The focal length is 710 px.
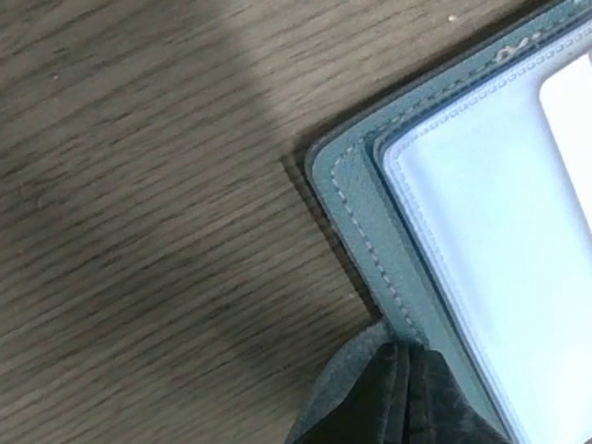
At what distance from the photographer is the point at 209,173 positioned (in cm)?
12.5

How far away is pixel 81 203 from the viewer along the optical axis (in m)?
0.121

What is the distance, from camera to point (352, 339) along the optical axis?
14.4 cm

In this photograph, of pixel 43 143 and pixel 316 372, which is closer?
pixel 43 143

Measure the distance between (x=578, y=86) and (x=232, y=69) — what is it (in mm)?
63

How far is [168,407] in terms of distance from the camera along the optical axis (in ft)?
0.456

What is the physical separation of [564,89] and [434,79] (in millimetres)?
25

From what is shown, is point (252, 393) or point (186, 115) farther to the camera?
point (252, 393)

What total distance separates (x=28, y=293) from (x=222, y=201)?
1.36 inches

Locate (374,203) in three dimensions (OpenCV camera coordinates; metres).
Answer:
(0.014, -0.003, 0.129)

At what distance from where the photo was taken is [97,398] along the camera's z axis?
0.134m

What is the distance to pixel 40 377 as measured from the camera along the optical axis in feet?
0.426

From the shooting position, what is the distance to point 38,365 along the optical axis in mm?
129

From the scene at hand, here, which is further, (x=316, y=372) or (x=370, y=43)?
(x=316, y=372)

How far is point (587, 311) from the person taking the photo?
0.486 feet

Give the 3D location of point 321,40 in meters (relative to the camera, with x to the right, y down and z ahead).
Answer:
(0.005, -0.030, 0.122)

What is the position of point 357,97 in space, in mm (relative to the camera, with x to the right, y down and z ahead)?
(11, -22, 128)

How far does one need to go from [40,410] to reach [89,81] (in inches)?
2.30

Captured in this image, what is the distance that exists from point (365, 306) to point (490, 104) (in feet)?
0.154

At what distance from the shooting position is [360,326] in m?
0.145

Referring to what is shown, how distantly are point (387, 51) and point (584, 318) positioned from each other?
73 millimetres
